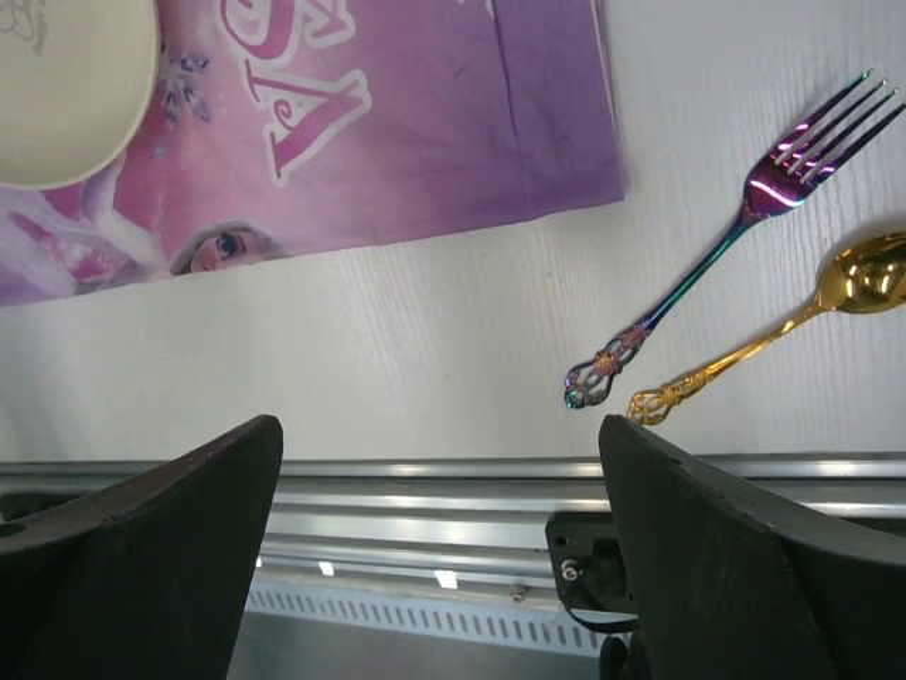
With y growing downward, would a filter keeping objects whose y is greater than the y of the gold spoon at pixel (864, 282) keep the fork at pixel (803, 159)?
A. no
B. yes
Answer: A
Once the picture is rotated 180 degrees, which would have the larger top-origin y pixel value, the fork at pixel (803, 159) or the gold spoon at pixel (864, 282)?
A. the gold spoon
B. the fork
Answer: B
Would swinging the camera left bring the gold spoon at pixel (864, 282) closer to the middle of the image?
A. no
B. yes
Answer: A
Would nudging the camera rightward bring the plate at pixel (77, 57) closer to the middle of the view?
A. no
B. yes
Answer: A
